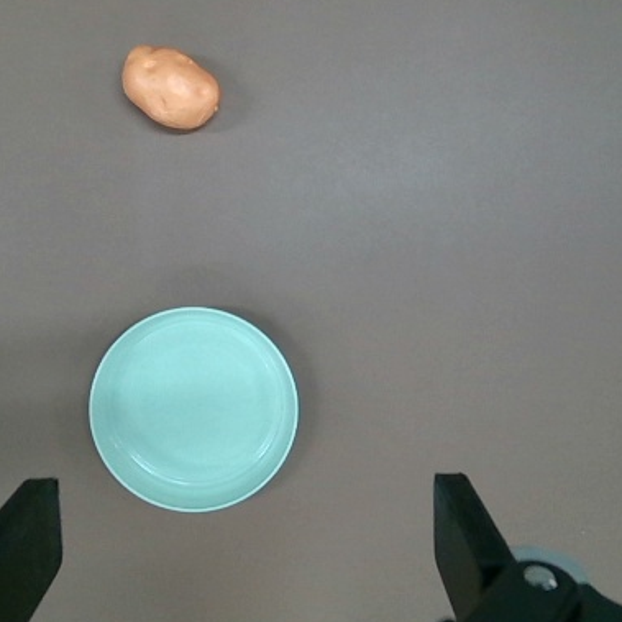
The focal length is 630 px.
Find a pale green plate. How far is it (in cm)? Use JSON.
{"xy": [192, 402], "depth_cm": 62.6}
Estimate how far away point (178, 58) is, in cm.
57.5
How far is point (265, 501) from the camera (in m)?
0.639
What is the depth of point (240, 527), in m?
0.639
